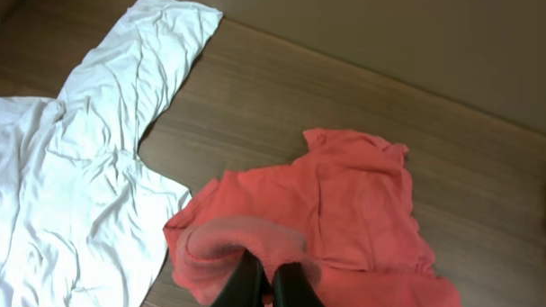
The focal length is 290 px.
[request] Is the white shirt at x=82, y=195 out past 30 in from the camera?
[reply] No
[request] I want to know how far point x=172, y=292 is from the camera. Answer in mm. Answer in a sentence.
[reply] Relative to the camera, point x=172, y=292 sits at a depth of 394 mm.
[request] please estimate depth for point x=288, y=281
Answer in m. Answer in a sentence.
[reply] Along the camera's viewing axis, point x=288, y=281 is 0.067 m out.
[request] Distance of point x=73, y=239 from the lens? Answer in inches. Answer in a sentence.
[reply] Measured from the camera, point x=73, y=239 is 15.4 in away.
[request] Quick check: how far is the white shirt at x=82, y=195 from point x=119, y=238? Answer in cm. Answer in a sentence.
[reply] Between the white shirt at x=82, y=195 and point x=119, y=238, the distance is 8.1 cm.
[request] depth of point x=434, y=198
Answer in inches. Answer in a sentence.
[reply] From where the picture was taken, point x=434, y=198 is about 19.6 in away.
